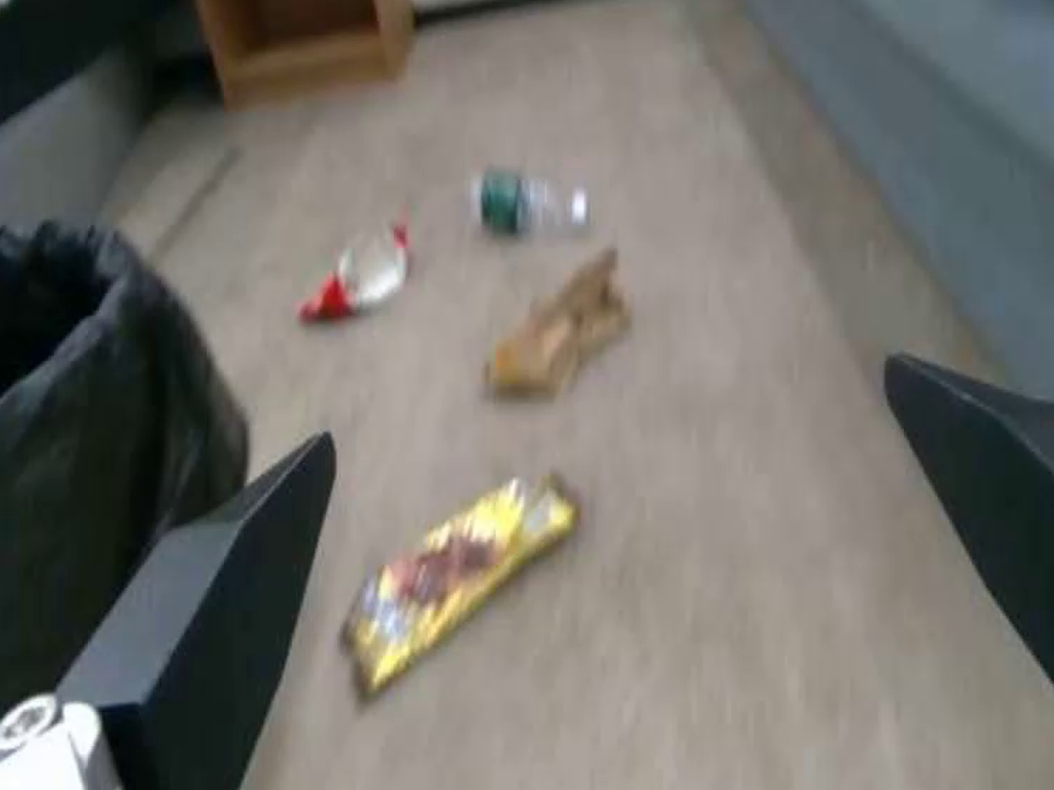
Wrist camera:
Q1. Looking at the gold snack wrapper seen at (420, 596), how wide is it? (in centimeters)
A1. 7.0 centimeters

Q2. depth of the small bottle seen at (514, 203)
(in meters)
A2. 0.937 meters

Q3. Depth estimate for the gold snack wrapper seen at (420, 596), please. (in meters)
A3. 0.553 meters

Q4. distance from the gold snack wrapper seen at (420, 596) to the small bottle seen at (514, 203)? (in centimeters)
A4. 47.4 centimeters

